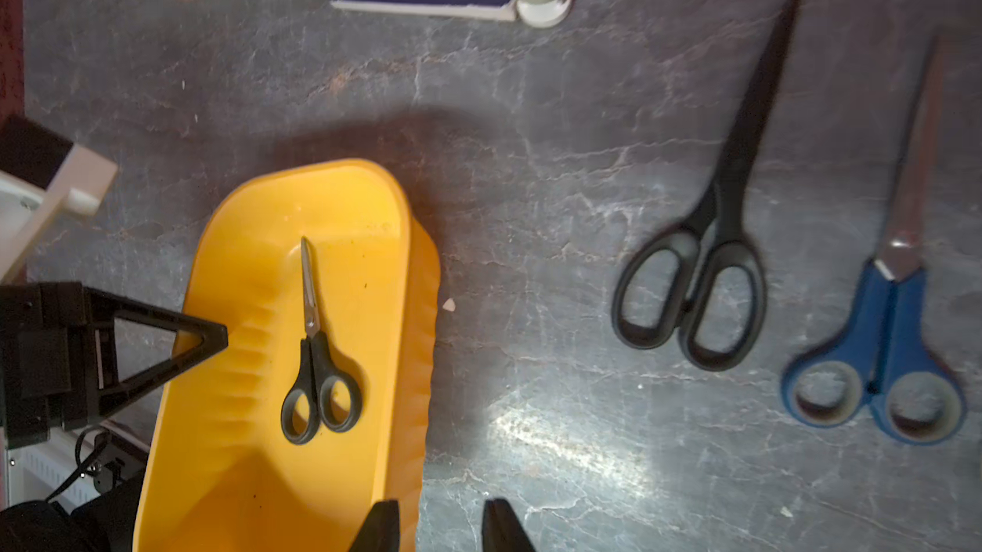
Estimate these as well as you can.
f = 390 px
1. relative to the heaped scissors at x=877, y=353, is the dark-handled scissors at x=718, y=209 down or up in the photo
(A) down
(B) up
B
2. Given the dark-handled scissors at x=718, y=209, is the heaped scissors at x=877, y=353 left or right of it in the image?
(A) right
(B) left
A
